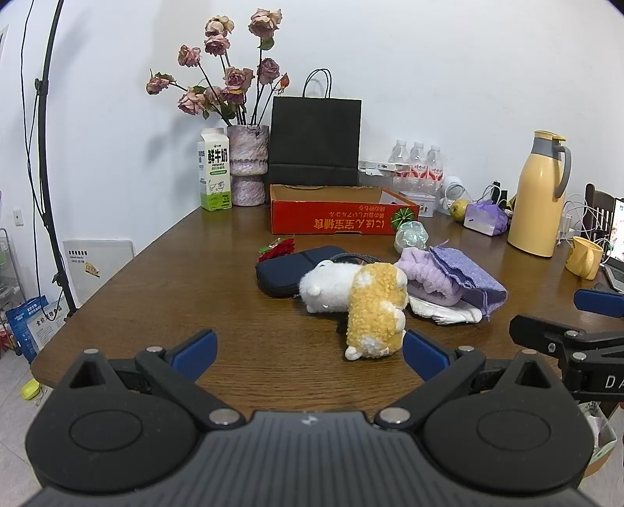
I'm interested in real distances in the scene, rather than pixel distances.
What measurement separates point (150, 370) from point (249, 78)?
751 mm

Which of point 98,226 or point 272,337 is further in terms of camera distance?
point 98,226

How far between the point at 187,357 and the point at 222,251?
422mm

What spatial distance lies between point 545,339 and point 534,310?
31.6 cm

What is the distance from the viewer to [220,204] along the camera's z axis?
0.798 metres

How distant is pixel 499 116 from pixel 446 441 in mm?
1177

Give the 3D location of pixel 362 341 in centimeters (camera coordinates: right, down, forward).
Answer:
(4.7, 7.4, 25.6)

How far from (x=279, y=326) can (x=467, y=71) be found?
105.2 cm

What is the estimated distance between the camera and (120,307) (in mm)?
325

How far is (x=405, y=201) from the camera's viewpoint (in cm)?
68.8

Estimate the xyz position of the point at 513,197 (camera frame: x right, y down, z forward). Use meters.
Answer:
(0.793, -0.242, 0.918)

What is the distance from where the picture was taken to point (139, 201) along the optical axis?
934mm

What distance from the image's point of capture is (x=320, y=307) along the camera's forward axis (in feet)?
1.042

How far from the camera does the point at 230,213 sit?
30.07 inches

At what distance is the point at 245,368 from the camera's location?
254mm

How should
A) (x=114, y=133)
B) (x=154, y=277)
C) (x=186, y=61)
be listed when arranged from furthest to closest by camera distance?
(x=114, y=133) → (x=186, y=61) → (x=154, y=277)

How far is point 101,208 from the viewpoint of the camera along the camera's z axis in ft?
3.066

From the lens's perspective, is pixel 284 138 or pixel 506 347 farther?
pixel 284 138

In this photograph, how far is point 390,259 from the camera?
508 mm

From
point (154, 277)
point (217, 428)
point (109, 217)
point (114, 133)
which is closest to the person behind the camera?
point (217, 428)

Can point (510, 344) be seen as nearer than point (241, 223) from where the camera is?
Yes

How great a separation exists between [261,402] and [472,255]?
52.2 cm

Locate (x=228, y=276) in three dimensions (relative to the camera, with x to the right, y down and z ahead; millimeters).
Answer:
(-122, 25, 422)
